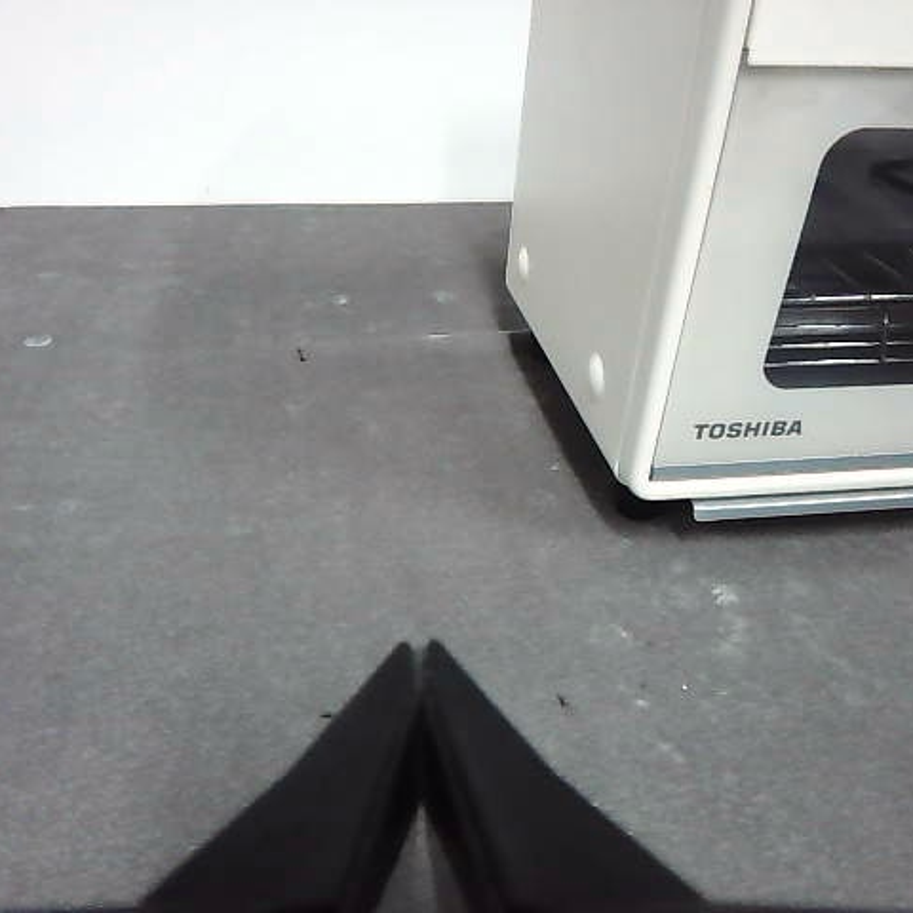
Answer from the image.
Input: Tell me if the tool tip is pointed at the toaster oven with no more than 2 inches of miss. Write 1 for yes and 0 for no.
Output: 0
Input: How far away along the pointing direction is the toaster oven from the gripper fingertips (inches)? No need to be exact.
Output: Approx. 7 inches.
